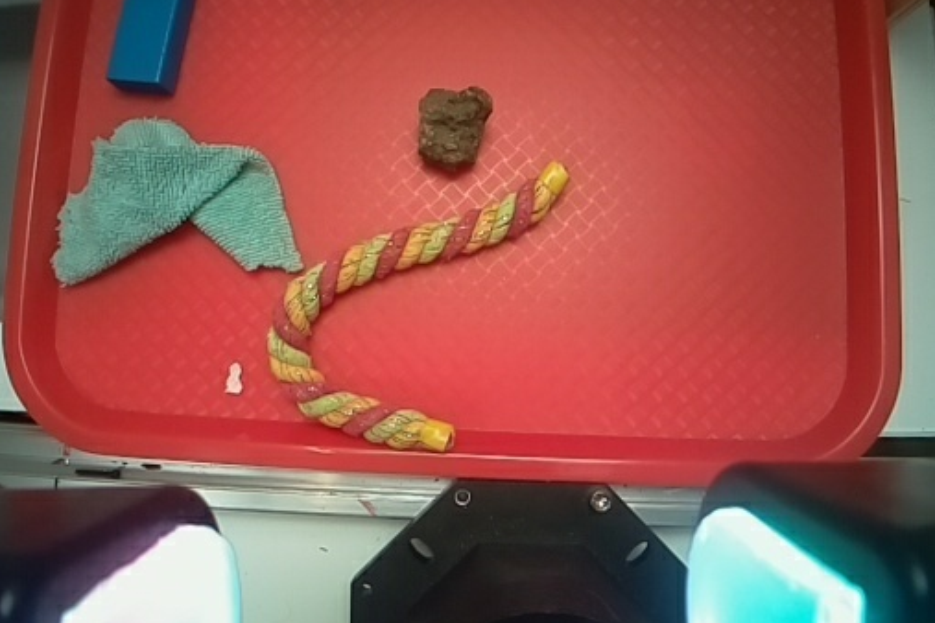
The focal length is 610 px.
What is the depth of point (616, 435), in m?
0.279
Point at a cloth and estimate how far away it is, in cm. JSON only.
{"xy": [174, 198], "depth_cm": 27.7}
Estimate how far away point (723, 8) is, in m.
0.295
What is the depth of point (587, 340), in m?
0.283
